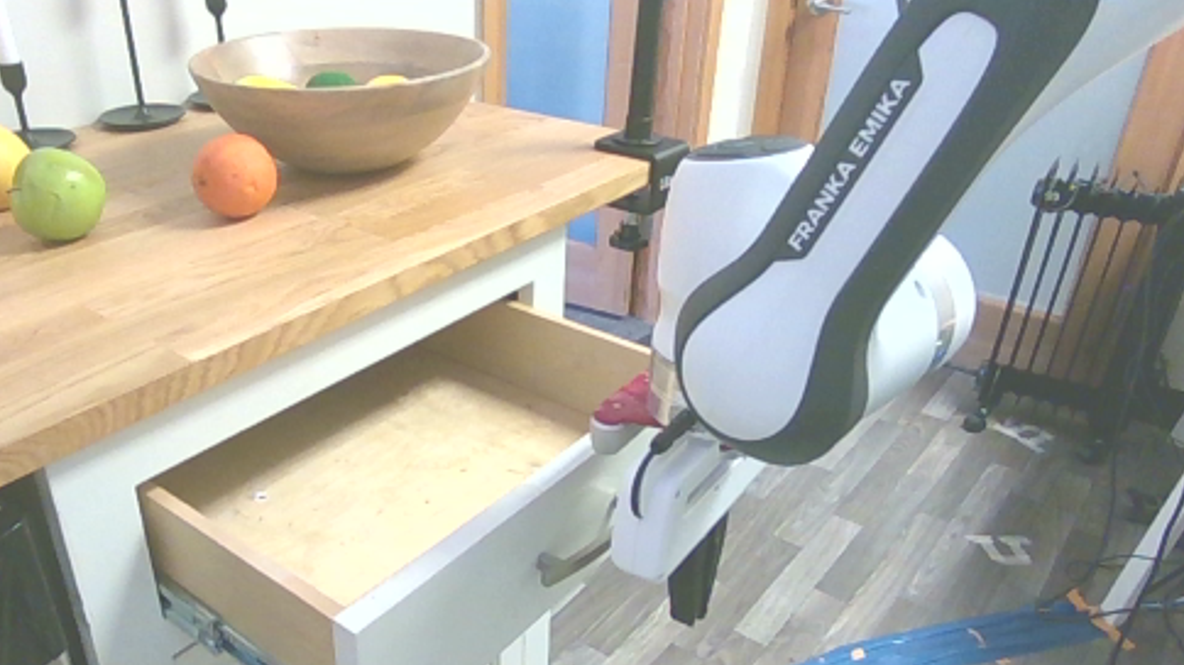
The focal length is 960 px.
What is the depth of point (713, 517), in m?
0.626
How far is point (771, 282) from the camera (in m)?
0.431
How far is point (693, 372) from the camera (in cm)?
46.8
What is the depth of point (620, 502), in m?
0.575
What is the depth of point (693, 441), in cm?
59.1
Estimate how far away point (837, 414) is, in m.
0.430
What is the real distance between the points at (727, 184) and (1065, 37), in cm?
19.2
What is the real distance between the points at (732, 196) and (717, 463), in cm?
18.1
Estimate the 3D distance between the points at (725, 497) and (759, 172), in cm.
22.6
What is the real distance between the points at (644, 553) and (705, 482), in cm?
6.9
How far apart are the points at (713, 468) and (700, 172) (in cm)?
19.2
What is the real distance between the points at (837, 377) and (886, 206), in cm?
7.7
